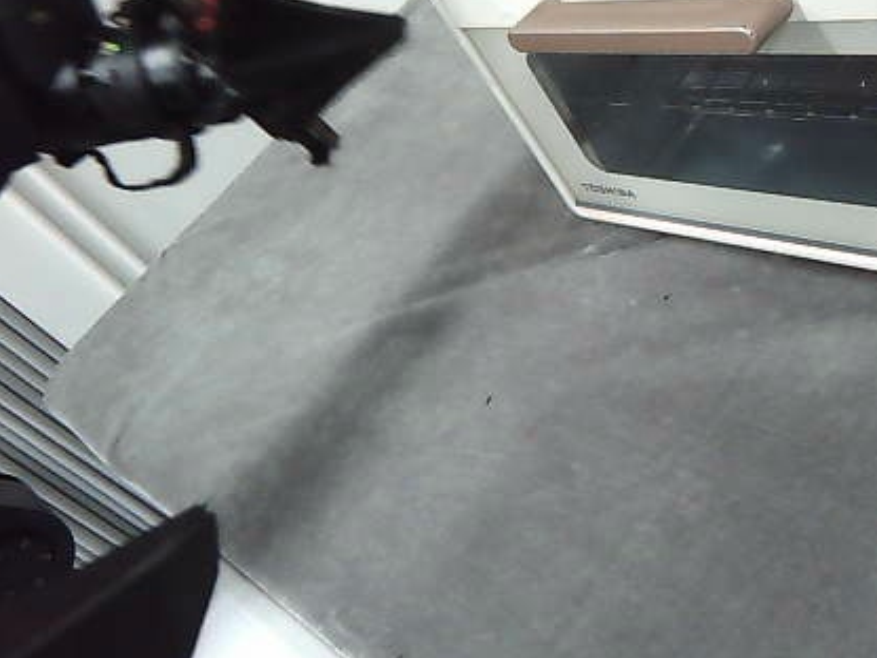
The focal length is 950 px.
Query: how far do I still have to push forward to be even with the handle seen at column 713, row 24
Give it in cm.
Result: 27.2 cm.
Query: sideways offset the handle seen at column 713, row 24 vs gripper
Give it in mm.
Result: 60 mm right.
